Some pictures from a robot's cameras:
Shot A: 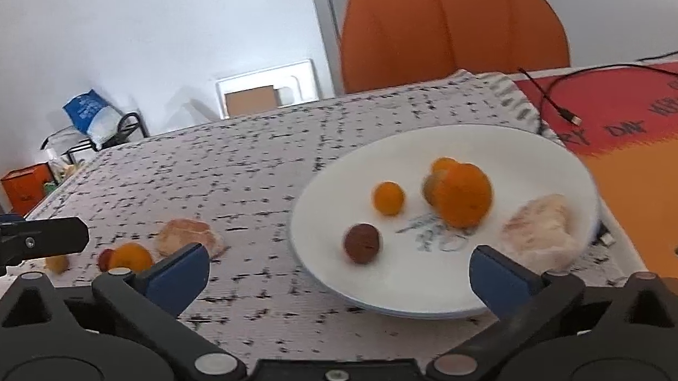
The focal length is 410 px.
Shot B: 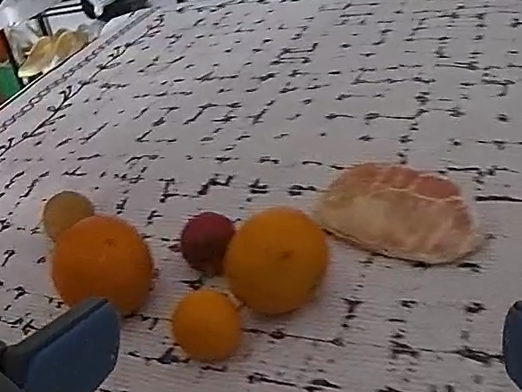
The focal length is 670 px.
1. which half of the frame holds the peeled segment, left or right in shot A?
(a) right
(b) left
a
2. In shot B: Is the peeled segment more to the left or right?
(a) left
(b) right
b
